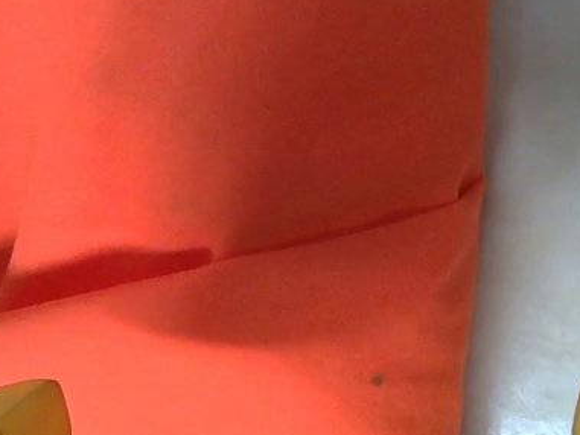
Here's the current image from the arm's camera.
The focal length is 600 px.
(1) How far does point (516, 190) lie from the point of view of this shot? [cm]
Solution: about 11.5 cm
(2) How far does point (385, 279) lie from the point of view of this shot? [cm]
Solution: about 12.2 cm
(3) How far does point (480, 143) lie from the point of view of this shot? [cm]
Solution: about 11.5 cm
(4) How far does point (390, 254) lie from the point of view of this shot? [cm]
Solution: about 12.2 cm
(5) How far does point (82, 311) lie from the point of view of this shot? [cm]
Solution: about 14.3 cm
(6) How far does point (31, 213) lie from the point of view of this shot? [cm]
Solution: about 14.9 cm
